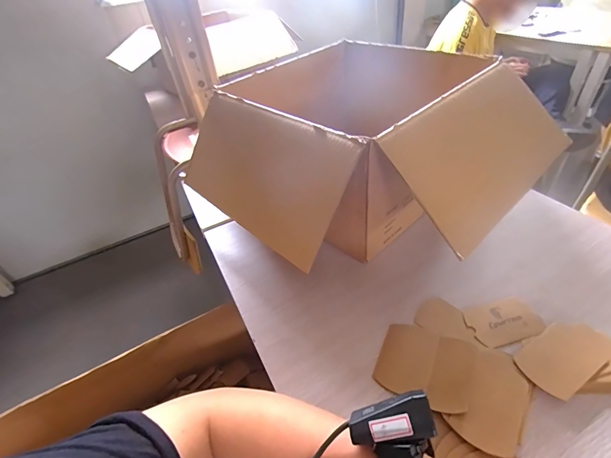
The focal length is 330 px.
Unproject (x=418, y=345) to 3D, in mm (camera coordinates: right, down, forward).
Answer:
(145, 149, 415)

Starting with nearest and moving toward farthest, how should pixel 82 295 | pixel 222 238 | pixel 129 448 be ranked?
pixel 129 448 < pixel 222 238 < pixel 82 295

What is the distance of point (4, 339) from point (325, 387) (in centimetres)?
192.8

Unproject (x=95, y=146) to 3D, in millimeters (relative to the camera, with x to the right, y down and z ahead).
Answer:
(-781, -309, 1211)

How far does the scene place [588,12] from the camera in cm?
153.9

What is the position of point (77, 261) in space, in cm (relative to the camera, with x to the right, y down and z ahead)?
(-122.7, 17.7, 175.2)

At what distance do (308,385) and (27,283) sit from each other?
1924 millimetres

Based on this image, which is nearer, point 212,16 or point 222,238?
point 222,238

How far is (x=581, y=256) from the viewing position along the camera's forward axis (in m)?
0.51

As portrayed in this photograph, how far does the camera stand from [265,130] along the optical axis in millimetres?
497

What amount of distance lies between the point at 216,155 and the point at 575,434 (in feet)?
1.96

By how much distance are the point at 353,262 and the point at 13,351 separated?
1.87m

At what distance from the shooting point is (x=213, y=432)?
1.022 feet

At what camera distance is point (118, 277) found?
1746mm

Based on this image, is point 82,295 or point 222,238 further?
point 82,295

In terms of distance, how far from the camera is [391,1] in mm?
1818

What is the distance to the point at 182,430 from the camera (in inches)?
11.89

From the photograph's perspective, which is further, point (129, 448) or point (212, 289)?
point (212, 289)

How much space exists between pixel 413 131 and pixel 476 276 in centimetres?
23.9

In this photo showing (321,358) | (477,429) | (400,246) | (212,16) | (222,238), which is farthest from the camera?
(212,16)

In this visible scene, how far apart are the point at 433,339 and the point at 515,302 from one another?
0.446ft

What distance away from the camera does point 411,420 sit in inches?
10.45

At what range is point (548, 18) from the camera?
61.67 inches
